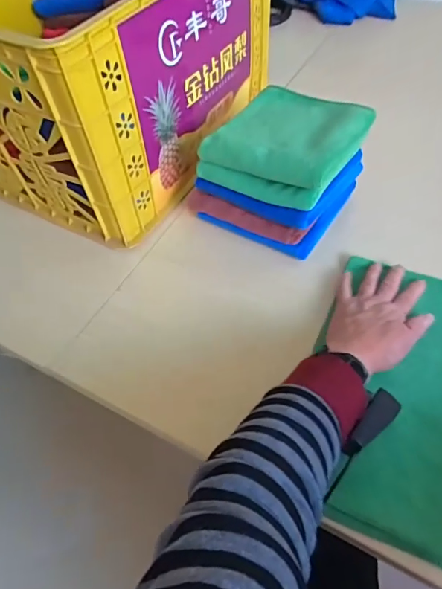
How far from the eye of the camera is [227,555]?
0.22 meters

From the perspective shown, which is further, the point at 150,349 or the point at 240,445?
the point at 150,349

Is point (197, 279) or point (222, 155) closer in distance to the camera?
point (222, 155)

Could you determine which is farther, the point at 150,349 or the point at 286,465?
the point at 150,349

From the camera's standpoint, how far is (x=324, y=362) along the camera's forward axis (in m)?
0.40

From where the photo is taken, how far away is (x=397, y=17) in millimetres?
1105

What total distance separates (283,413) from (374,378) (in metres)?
0.15

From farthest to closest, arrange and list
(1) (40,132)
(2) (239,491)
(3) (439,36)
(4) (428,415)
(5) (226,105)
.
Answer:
(3) (439,36), (5) (226,105), (1) (40,132), (4) (428,415), (2) (239,491)

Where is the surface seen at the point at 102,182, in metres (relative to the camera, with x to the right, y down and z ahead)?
(-0.149, -0.140, 0.533)

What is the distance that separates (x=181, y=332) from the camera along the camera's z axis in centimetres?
58.7

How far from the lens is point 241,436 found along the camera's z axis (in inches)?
11.97

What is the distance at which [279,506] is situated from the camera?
0.26 metres

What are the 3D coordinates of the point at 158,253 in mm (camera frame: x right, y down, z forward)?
(-90, -58, 614)

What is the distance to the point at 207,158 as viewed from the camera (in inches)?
21.62

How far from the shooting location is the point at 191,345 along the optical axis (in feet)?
1.91

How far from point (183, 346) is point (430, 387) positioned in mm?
305

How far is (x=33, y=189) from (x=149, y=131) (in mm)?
221

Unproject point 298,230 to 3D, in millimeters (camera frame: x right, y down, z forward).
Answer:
(102, -84, 560)

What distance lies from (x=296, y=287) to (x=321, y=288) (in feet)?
0.11

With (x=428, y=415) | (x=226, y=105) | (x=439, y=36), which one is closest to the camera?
(x=428, y=415)

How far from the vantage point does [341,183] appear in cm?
58.0

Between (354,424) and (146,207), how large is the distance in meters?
0.41

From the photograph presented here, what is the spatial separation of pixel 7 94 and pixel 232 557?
53.0 centimetres
